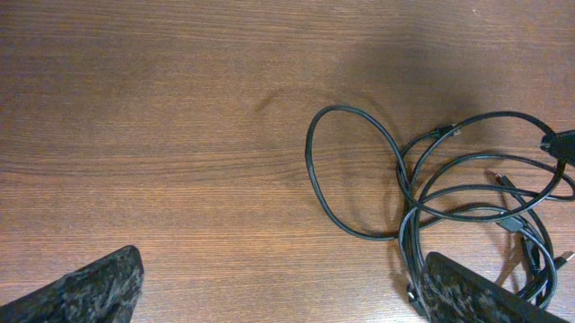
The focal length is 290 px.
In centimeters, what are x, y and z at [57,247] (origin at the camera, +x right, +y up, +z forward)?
(-23.6, -8.7, 29.5)

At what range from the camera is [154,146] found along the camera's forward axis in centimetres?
32.2

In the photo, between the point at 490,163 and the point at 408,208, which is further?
the point at 490,163

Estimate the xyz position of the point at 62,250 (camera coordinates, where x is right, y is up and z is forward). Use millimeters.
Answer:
(-231, -91, 295)

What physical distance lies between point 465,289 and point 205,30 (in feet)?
1.214

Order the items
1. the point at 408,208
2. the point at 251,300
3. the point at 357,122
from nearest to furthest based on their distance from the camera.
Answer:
the point at 251,300, the point at 408,208, the point at 357,122

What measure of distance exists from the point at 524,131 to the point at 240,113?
0.356 meters

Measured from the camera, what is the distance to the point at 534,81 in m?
0.380

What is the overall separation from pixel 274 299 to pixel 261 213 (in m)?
0.090

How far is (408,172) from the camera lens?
342 mm

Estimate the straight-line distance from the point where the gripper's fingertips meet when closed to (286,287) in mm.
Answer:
235

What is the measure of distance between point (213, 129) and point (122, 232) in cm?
14.5

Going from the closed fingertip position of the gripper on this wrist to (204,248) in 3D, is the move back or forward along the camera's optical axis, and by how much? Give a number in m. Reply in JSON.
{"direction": "forward", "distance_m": 0.212}

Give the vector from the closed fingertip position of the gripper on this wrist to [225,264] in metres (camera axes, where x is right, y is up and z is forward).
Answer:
(-0.065, -0.074, 0.211)

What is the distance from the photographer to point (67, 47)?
33.4 cm

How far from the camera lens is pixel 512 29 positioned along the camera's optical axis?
393 mm

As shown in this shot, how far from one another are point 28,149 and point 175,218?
17.5 centimetres

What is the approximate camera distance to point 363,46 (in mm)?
368

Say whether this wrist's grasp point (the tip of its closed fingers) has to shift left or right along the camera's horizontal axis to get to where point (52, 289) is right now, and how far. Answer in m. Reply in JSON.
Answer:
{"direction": "left", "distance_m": 0.051}

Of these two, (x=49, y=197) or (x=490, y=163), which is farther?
(x=490, y=163)

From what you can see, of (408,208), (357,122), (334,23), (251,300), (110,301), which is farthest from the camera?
(334,23)

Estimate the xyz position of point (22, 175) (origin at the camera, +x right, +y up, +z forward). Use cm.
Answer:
(-28.0, -1.4, 30.4)

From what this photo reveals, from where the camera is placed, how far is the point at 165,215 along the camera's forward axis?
0.310 m

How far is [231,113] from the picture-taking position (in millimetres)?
337

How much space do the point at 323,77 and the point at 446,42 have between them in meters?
0.176

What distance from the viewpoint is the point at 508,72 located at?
14.95 inches

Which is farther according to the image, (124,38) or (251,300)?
(124,38)
